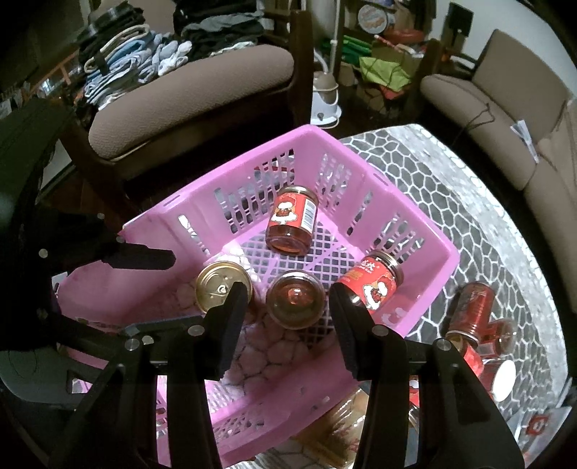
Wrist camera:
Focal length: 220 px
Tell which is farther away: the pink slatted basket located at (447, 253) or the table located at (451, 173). the table
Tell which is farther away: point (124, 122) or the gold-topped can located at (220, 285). point (124, 122)
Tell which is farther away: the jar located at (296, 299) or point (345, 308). the jar located at (296, 299)
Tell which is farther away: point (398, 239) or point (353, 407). point (398, 239)
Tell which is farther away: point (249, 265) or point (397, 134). point (397, 134)
